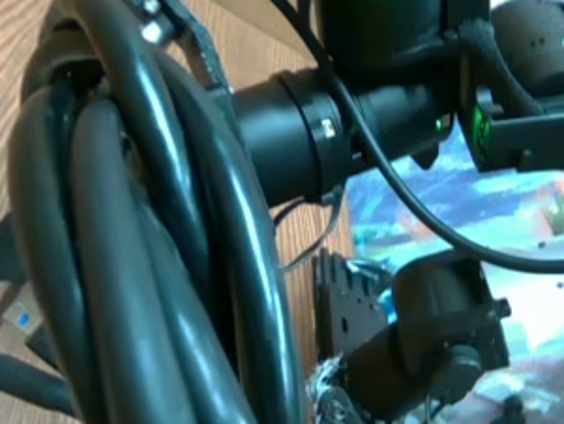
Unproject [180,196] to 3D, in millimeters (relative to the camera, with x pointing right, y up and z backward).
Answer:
(-12, 2, -76)

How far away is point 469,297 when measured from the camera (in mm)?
402

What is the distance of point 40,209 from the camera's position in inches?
2.74

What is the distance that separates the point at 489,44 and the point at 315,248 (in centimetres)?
37.9

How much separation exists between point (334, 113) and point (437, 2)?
2.44 inches

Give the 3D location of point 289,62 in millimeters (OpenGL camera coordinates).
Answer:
(11, 207, -843)

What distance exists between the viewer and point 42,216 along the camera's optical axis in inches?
2.72

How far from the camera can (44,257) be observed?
0.07 meters

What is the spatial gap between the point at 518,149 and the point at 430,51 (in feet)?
0.19

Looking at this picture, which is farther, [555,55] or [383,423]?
[383,423]

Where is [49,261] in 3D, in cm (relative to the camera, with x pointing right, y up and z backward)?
(-2.5, -0.5, -6.7)

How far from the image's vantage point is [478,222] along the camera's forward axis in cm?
114.3

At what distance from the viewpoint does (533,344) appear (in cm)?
40.0

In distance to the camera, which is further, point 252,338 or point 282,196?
point 282,196

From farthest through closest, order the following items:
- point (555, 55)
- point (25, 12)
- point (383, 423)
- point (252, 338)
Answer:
1. point (25, 12)
2. point (383, 423)
3. point (555, 55)
4. point (252, 338)

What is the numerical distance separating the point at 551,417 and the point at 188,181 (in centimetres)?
186.7

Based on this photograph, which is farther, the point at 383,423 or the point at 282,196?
the point at 383,423

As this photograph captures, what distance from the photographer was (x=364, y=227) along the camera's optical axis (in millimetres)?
1123

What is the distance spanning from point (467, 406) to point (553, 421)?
0.28 meters

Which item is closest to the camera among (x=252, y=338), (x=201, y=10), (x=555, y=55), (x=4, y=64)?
(x=252, y=338)

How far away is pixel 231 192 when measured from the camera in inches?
3.04

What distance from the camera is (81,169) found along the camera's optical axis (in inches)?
2.69
